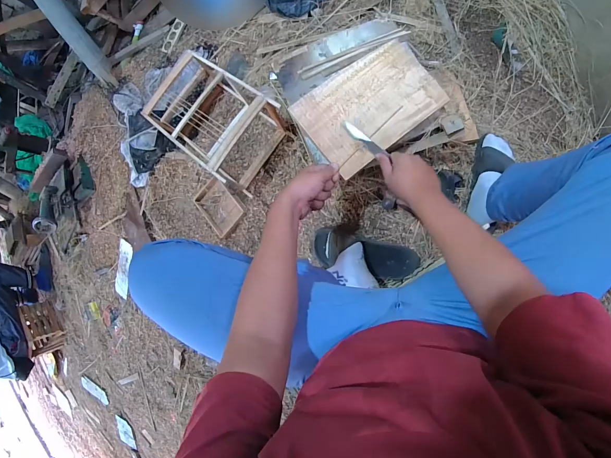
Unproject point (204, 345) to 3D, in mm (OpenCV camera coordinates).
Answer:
(-168, 183, 470)

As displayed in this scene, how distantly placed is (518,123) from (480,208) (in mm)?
312

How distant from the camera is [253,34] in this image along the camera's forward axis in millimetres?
957

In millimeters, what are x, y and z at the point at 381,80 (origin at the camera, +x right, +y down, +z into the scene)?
(148, -308, 599)

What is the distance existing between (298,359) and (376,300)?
14.7 cm

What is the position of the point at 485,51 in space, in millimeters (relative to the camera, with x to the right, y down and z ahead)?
(518, -542, 742)

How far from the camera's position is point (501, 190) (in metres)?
0.587

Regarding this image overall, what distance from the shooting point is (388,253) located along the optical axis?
0.807m

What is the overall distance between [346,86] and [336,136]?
0.111m

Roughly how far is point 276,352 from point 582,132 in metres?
0.911

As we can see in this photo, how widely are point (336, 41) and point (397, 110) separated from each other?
0.240 m

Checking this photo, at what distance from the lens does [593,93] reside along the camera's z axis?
0.554 meters

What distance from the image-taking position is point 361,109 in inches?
23.74

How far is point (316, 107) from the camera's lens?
24.23 inches

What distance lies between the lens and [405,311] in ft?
1.377

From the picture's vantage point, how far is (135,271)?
488 mm

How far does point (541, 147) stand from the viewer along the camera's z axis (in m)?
0.682
